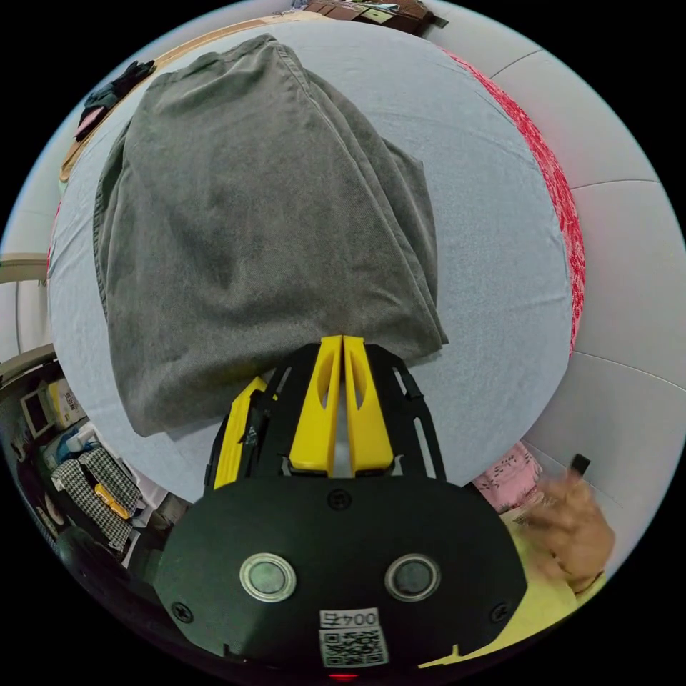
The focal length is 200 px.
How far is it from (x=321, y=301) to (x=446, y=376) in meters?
0.242

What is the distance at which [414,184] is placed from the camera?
8.20 inches

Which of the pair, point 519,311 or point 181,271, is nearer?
point 181,271

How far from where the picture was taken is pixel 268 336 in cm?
23.5

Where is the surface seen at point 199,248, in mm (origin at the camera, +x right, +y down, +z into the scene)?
(-187, -126, 196)

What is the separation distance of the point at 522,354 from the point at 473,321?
20.1 cm

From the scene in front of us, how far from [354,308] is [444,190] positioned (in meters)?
0.269

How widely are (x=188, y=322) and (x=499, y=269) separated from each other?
526 millimetres

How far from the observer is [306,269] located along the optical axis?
0.228m

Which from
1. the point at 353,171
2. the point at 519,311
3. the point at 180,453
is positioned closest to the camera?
the point at 353,171

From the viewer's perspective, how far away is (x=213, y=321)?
219 mm

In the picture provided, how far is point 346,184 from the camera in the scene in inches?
7.66

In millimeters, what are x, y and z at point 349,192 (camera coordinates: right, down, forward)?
(5, -187, 199)

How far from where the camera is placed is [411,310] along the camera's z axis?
0.773 feet

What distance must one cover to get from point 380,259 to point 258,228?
0.518 feet

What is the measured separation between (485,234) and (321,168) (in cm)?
30.5

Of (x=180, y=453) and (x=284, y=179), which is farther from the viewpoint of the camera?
(x=180, y=453)

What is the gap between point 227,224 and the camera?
0.199m

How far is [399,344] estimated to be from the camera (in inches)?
10.14

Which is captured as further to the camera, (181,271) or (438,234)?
(438,234)

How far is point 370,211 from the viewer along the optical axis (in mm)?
202

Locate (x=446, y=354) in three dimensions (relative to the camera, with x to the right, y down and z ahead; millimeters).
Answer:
(169, 13, 304)

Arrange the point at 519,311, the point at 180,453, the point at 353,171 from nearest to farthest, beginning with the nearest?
the point at 353,171, the point at 180,453, the point at 519,311
